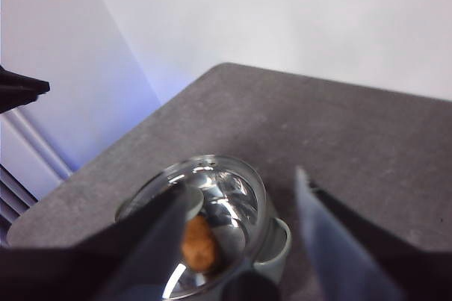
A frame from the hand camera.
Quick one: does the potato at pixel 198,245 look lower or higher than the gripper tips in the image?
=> Lower.
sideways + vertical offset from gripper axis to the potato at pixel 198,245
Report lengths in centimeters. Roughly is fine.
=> 7 centimetres to the left, 27 centimetres down.
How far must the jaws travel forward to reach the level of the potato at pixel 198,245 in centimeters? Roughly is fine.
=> 27 centimetres.
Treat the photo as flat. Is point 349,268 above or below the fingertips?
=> Below.
